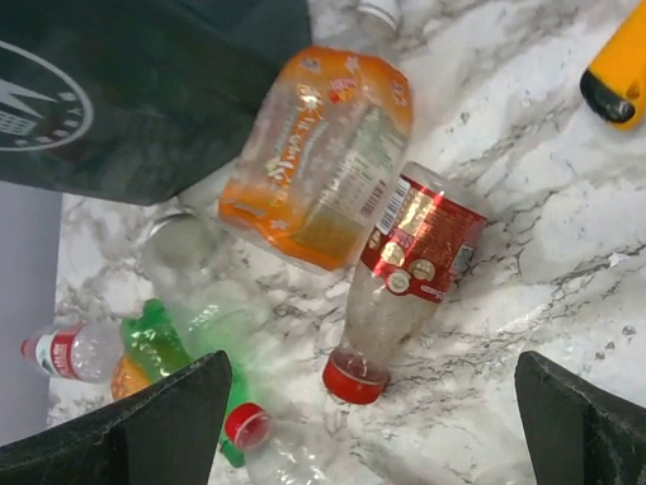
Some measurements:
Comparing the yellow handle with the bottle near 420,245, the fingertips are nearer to the bottle.
